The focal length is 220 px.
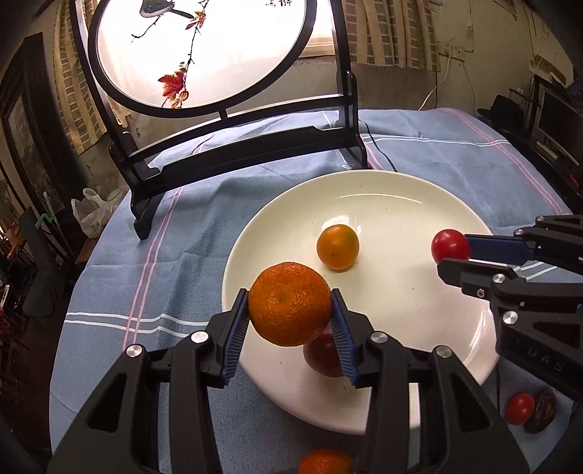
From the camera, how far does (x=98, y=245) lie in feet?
0.94

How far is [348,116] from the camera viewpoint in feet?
0.88

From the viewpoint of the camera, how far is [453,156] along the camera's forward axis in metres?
0.30

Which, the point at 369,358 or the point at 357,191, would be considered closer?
the point at 369,358

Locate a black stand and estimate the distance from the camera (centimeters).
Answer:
(233, 146), 29.3 centimeters

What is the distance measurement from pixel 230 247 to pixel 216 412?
17.2cm

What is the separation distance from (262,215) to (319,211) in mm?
62

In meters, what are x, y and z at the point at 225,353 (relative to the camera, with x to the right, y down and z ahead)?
(-0.023, 0.042, 0.073)

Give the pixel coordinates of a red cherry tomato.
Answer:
[519,408]

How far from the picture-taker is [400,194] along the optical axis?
23.1cm

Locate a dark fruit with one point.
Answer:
(543,410)

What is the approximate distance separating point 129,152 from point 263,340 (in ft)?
1.07

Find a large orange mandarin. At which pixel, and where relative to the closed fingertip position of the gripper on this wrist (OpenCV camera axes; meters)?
[290,305], offset (0.001, -0.005, -0.032)

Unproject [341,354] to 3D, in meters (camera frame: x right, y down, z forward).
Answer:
(0.022, 0.048, 0.084)

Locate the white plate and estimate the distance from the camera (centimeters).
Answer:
(419,204), 21.8 centimeters

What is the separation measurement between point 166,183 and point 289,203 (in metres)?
0.21

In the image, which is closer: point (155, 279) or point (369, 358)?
point (369, 358)

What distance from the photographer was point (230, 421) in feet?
0.41

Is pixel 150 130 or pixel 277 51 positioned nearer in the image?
pixel 277 51

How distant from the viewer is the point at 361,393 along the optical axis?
4.81 inches

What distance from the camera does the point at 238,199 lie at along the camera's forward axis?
29.5 cm

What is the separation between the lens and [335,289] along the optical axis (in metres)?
0.12
